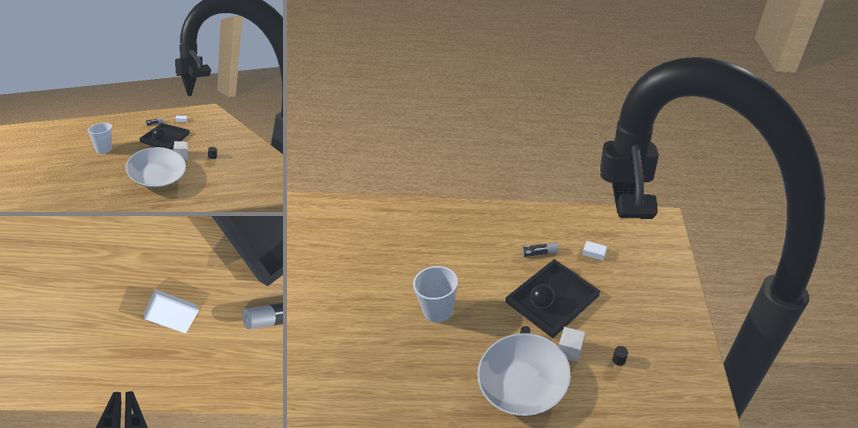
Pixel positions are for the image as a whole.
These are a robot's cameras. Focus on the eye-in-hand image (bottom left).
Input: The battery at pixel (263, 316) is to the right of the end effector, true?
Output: yep
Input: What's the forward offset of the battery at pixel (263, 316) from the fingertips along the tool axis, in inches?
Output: 2.8 inches
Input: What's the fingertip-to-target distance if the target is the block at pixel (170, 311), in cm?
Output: 9.1 centimetres
